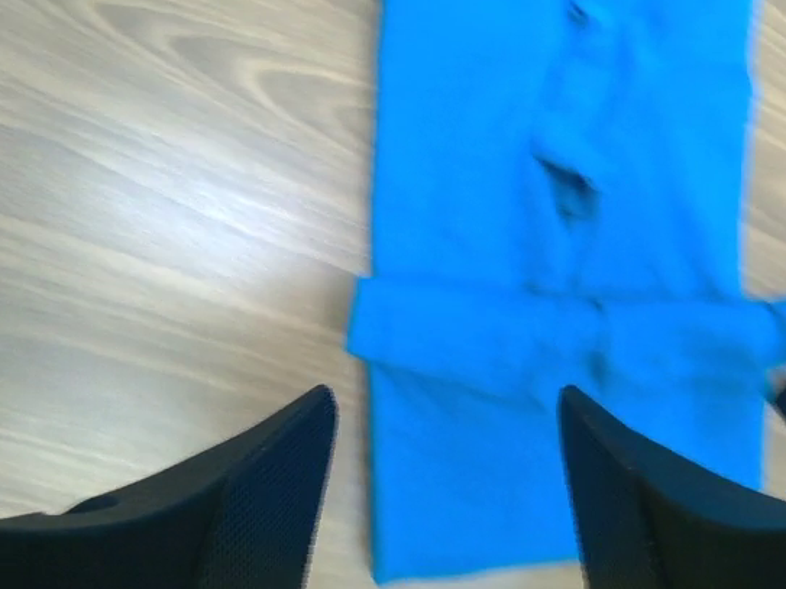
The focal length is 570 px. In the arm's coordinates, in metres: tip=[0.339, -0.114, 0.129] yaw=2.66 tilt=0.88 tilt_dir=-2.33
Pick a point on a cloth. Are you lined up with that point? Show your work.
Cloth: at (565, 116)
Spot straight below the gripper: (381, 357)
Gap right in the picture ≈ 0.092 m
Gap up in the picture ≈ 0.113 m
Picture right, in the arm's axes = (cos(yaw), sin(yaw)) = (cos(2.66), sin(2.66)) = (-0.886, 0.463)
Picture up, in the arm's axes = (-sin(yaw), cos(yaw)) = (-0.463, -0.886)
Move = gap right · picture right + gap up · picture up = 0.092 · (-0.886, 0.463) + 0.113 · (-0.463, -0.886) = (-0.134, -0.058) m
Goal = tip + move = (0.339, -0.114) + (-0.134, -0.058) = (0.205, -0.172) m
Length of the move = √((-0.134)² + (-0.058)²) = 0.146 m
Lined up (within 0.02 m)? 0.146 ≥ 0.02, so no
